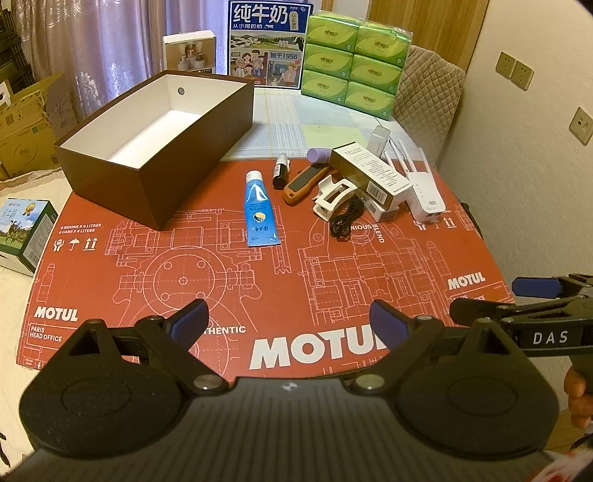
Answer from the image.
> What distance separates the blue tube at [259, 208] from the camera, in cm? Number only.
42.0
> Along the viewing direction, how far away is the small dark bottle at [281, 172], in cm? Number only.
46.3
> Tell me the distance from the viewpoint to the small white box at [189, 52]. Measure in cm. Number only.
54.8
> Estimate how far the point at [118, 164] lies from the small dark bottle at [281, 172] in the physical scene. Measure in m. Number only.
0.264
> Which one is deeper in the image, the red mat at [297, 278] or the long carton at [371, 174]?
long carton
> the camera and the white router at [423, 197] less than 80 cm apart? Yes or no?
yes
